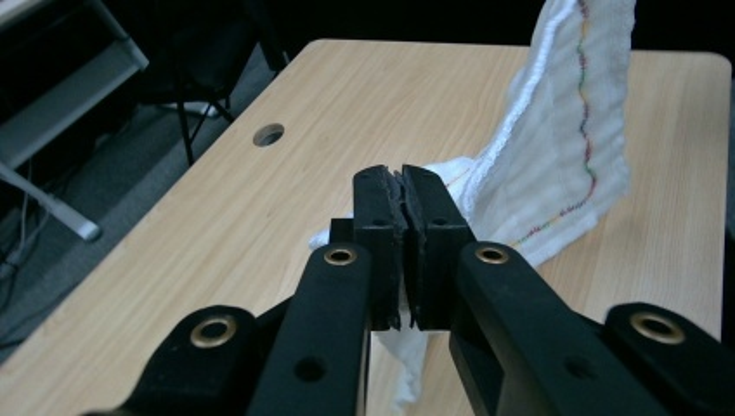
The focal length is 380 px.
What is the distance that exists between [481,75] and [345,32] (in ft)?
2.435

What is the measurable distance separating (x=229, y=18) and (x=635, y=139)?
1440mm

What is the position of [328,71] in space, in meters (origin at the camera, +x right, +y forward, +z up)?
(-0.064, 0.615, 0.223)

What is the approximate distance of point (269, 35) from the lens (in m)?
1.340

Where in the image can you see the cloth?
[553,163]

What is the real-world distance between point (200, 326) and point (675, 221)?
394 mm

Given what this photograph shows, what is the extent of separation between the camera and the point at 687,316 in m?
0.278

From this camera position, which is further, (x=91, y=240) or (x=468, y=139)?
(x=91, y=240)

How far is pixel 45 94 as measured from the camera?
1.584 metres

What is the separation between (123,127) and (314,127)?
79.75 inches

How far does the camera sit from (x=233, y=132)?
577 millimetres

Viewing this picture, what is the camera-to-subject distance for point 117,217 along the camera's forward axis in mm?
1606

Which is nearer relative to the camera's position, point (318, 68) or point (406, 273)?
point (406, 273)

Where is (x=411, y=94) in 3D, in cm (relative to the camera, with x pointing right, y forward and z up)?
(6.1, 52.3, 15.9)

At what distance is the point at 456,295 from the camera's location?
8.2cm

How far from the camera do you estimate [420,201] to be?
0.093 metres

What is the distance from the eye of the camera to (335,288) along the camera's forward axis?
6.7cm

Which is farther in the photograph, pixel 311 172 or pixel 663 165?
pixel 311 172
